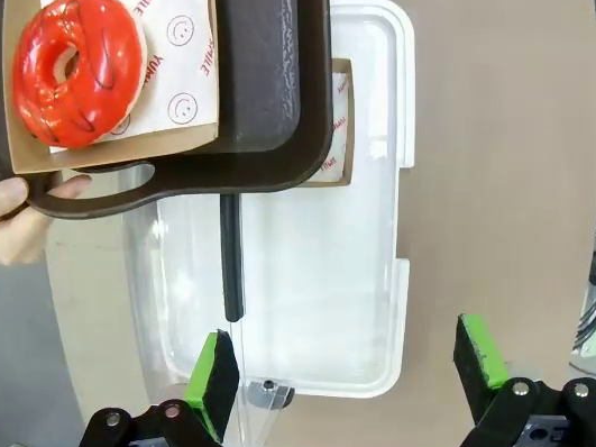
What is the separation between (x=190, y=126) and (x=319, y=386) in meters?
0.377

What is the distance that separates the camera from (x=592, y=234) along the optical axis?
1.340 ft

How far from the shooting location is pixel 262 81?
21.4cm

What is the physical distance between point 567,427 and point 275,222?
1.302 ft

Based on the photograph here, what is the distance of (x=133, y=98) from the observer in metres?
0.196

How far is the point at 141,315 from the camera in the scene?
1.604 ft

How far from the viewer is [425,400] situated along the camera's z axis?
48.3 centimetres

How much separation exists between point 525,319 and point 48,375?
218.0cm

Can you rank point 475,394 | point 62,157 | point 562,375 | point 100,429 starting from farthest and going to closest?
point 562,375, point 62,157, point 475,394, point 100,429

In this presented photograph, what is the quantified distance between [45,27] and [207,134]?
11.7 cm

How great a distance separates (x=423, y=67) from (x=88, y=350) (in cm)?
62.1

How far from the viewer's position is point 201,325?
0.502 metres

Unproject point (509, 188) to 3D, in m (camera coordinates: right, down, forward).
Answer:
(0.238, -0.039, 0.416)

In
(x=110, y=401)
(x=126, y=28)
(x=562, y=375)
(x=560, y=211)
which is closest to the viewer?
(x=126, y=28)

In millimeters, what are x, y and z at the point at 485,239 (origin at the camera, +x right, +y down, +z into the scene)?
(214, 20, 432)

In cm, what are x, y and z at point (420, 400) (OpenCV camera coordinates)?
(15.9, 23.3, 48.4)

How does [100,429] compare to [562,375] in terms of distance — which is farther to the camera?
[562,375]

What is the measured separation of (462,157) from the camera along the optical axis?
16.45 inches

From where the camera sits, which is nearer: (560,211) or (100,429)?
(100,429)

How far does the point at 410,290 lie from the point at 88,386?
21.37 inches

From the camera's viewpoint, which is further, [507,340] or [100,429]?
[507,340]

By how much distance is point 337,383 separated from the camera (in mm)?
479

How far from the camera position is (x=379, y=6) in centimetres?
37.3
